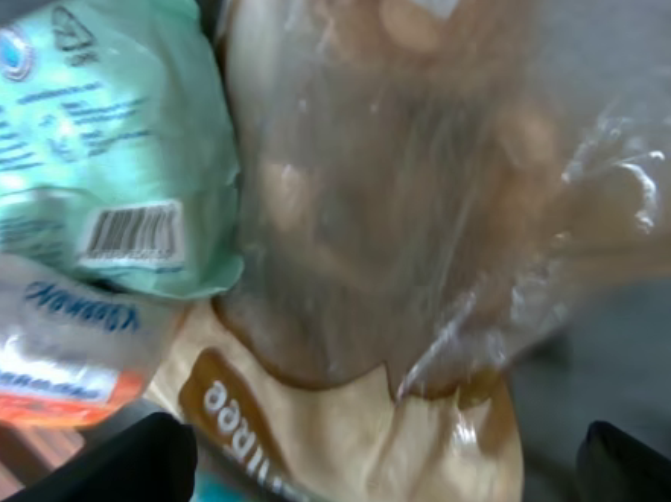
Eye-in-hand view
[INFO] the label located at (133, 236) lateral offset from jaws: left 62 mm
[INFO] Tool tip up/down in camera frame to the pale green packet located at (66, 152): up
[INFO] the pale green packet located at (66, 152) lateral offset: left 79 mm
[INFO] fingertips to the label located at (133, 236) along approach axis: 45 mm
